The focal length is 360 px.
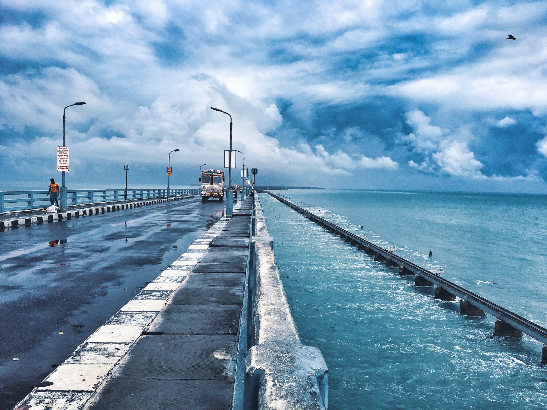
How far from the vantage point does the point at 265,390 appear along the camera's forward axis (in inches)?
82.4

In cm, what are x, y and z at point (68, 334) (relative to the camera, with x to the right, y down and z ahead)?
(-303, 191, 535)

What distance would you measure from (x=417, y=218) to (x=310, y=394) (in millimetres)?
62037

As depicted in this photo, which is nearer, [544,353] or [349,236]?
[544,353]

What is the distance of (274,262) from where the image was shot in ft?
20.8

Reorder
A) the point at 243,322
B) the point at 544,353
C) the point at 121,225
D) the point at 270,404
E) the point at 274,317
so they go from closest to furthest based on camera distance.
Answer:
the point at 270,404
the point at 274,317
the point at 243,322
the point at 544,353
the point at 121,225

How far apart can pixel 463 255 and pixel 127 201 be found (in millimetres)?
33756

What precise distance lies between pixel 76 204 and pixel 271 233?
16319 millimetres

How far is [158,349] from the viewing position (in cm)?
393

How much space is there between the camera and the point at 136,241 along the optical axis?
45.5 ft

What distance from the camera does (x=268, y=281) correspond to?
16.3ft

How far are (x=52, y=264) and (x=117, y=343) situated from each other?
644 centimetres

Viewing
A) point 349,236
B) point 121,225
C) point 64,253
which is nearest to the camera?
point 64,253

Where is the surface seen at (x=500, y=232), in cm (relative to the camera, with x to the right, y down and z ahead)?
(2769, 338, 4419)

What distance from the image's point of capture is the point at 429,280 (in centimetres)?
1409

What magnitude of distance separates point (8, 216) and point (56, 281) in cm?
1495

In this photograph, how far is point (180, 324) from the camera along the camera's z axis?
4.67m

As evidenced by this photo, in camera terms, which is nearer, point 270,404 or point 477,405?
point 270,404

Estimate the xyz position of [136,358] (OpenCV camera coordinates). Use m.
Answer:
(-1.40, 1.57, 3.71)

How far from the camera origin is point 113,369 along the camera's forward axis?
349 cm

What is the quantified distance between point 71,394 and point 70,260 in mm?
7753

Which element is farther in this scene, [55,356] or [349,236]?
[349,236]

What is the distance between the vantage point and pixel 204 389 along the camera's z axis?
3.19 meters
